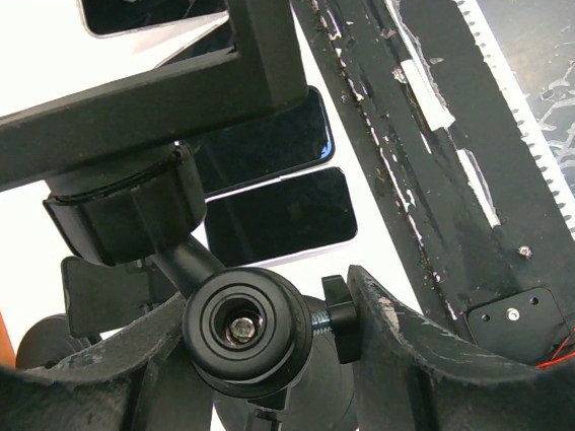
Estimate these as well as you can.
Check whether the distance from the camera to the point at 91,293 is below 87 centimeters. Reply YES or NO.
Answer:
YES
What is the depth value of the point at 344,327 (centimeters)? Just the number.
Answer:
10.0
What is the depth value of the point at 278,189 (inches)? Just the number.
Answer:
16.3
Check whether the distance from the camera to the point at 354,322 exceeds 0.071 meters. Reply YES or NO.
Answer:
YES
